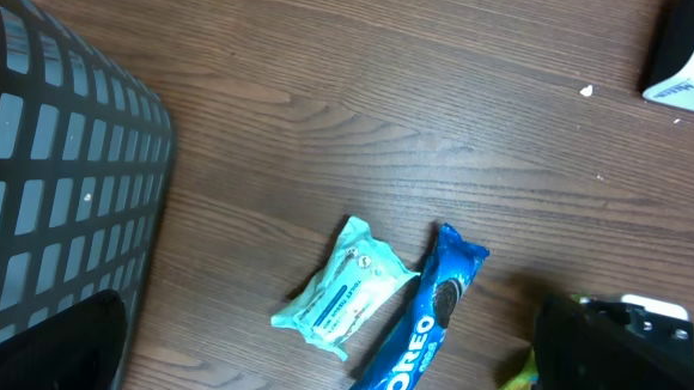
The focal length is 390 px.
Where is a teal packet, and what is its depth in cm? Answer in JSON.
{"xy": [364, 274], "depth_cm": 35.7}
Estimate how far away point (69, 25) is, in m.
0.396
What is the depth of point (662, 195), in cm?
37.9
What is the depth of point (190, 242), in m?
0.397
